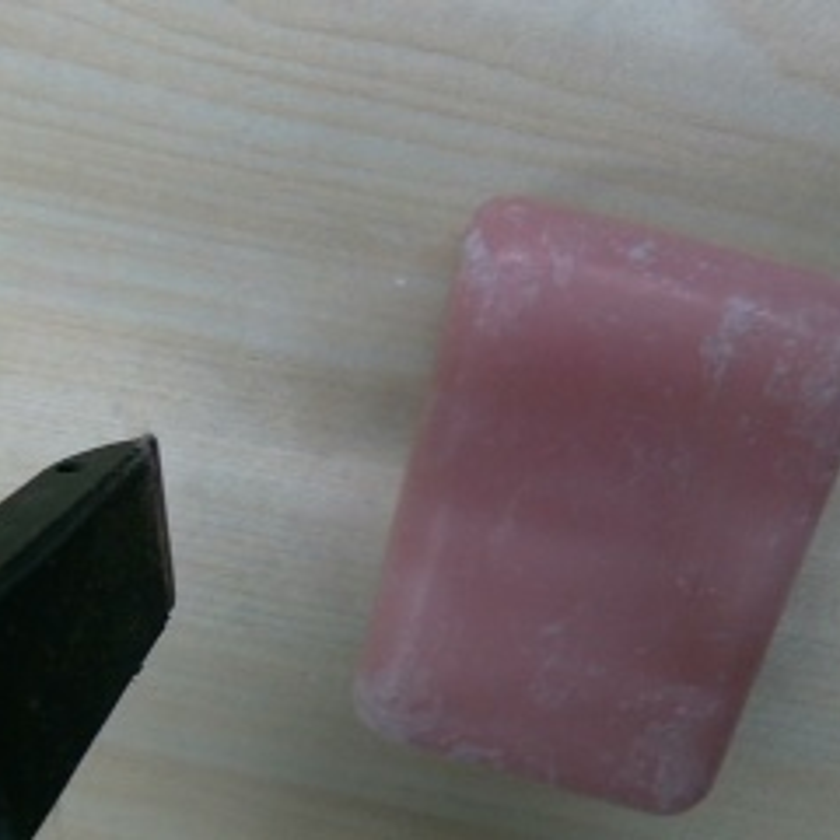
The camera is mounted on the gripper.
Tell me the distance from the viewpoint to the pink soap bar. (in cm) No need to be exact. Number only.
9

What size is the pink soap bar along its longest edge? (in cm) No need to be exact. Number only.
7

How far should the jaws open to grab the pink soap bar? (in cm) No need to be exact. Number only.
5

